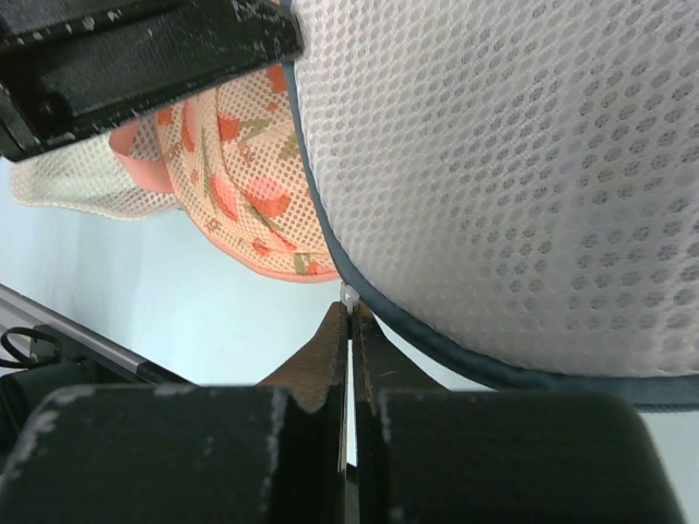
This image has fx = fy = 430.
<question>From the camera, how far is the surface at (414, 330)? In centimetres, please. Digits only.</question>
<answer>11.1</answer>
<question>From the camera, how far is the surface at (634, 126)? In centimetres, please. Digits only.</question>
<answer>8.2</answer>
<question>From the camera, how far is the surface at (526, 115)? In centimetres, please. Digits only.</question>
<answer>9.6</answer>
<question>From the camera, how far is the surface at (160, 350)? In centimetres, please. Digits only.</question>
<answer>35.3</answer>
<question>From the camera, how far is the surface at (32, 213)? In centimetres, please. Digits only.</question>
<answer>44.7</answer>
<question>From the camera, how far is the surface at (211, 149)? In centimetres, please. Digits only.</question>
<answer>23.8</answer>
